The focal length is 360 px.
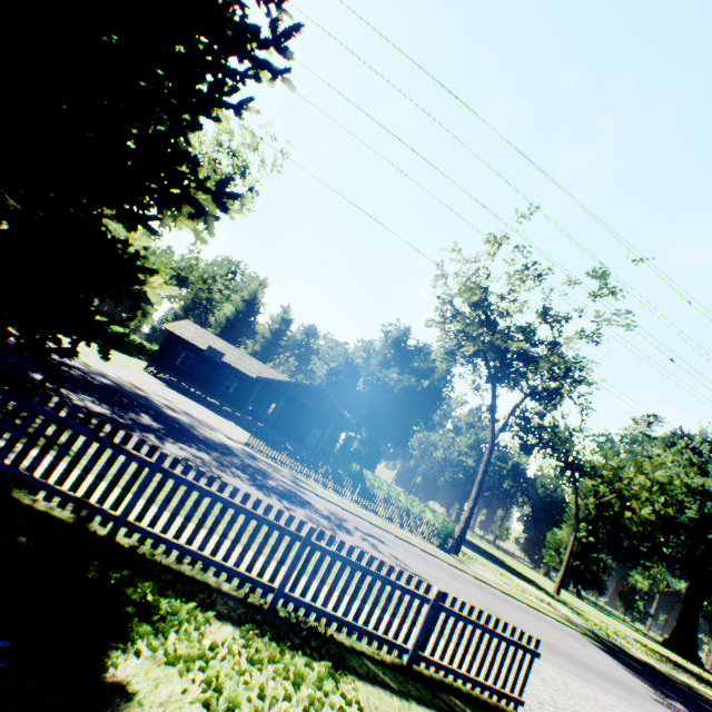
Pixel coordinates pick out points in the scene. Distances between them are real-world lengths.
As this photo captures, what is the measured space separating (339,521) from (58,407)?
11878mm

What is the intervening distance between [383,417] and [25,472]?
49446mm

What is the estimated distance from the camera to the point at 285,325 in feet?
252

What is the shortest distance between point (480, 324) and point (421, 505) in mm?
13947

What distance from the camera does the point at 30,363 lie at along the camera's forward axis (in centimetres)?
1215

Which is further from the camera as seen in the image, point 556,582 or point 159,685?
point 556,582

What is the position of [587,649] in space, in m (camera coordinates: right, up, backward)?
(11.01, -13.91, -16.89)

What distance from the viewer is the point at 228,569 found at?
17.2 ft

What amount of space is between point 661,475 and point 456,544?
33.8m

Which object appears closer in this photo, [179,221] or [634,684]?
[179,221]

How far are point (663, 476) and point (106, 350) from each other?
5647 centimetres

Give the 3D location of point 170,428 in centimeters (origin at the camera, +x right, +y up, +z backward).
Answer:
(-735, -289, -1413)

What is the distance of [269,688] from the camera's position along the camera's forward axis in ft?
12.5

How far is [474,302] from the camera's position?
90.6 ft

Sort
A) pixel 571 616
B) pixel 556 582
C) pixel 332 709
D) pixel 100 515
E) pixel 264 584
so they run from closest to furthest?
1. pixel 332 709
2. pixel 100 515
3. pixel 264 584
4. pixel 571 616
5. pixel 556 582

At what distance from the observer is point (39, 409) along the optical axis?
484 cm

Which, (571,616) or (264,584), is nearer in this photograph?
(264,584)

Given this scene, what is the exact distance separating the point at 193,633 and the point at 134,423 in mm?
9671

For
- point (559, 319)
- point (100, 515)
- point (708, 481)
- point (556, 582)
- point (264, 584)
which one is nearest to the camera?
point (100, 515)

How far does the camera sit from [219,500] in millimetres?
5328

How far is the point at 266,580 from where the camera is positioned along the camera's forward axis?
5.93m

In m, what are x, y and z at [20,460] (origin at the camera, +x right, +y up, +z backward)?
(-4.48, -1.39, -4.76)

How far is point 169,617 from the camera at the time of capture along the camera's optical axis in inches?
154
